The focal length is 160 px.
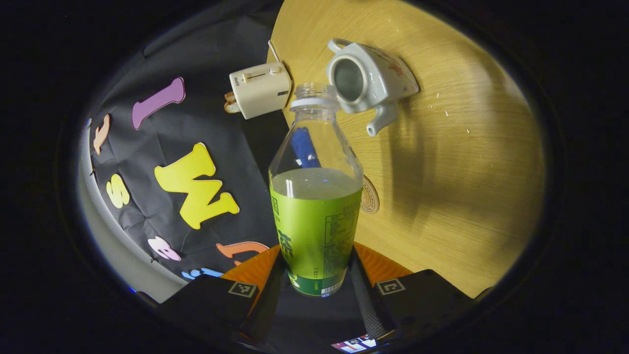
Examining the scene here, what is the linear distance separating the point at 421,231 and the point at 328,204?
0.20m

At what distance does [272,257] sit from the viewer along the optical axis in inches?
4.35

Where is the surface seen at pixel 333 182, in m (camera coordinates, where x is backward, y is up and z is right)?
(-0.082, -0.001, 0.010)

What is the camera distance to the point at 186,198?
48.3 cm

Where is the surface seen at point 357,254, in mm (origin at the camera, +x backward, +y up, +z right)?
(-113, -69, 36)

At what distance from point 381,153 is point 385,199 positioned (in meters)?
0.09

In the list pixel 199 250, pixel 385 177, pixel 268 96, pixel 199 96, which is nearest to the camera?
pixel 385 177

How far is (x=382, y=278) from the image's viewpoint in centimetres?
7.3

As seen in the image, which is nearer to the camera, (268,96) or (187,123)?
(268,96)

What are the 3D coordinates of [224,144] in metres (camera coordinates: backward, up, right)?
(-0.485, 0.147, -0.321)

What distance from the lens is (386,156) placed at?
0.20 metres

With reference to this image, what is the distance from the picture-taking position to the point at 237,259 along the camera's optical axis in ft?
2.02

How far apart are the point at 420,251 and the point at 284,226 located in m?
0.25

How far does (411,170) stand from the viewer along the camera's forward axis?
0.17 meters

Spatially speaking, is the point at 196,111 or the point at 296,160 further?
the point at 196,111

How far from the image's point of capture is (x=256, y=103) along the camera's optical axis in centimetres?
34.6

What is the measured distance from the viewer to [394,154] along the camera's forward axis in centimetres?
18.5

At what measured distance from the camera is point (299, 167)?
0.269 ft

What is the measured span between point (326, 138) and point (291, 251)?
0.09 m

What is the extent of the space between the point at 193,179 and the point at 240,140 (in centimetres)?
25.7

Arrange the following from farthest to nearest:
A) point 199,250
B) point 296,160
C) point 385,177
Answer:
point 199,250 > point 385,177 > point 296,160

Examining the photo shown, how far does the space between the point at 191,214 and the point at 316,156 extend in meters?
0.69

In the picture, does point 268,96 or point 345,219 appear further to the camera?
point 268,96
